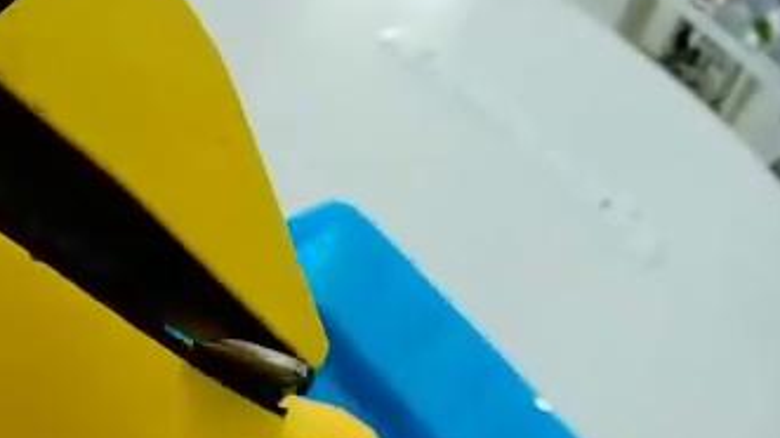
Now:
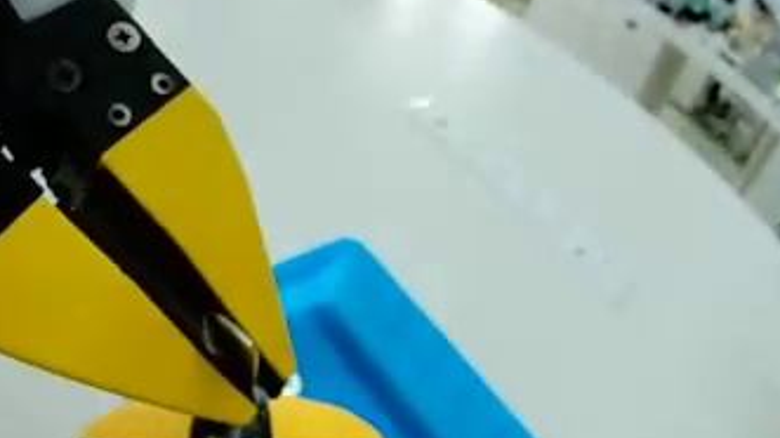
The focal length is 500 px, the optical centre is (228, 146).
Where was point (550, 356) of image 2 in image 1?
[592, 340]
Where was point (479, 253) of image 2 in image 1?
[494, 213]
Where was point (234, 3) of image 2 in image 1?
out of view
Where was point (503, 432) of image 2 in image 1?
out of view
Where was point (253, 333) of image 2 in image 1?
moved
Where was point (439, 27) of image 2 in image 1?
out of view
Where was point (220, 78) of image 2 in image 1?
hidden
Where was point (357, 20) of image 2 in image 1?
out of view
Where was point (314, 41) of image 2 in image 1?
out of view
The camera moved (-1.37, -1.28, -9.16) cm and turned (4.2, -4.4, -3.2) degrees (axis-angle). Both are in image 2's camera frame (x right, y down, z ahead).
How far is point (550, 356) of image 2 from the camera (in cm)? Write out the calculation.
Match in image 1: (592, 340)
Lens distortion: too large to triangulate
Estimated depth ≈ 28.0 cm
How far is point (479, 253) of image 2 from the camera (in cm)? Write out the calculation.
Match in image 1: (494, 213)
Lens distortion: too large to triangulate
Estimated depth ≈ 35.7 cm
